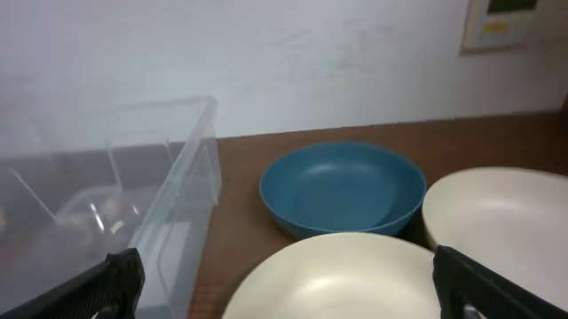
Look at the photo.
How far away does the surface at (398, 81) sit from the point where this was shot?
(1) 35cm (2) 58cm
(2)

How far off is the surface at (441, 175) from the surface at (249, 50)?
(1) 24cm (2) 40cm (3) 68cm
(2)

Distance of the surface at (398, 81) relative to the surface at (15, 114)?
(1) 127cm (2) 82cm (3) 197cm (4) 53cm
(2)

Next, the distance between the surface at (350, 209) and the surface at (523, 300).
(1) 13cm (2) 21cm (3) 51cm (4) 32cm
(4)

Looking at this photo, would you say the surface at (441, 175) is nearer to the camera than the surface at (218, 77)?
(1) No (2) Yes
(2)

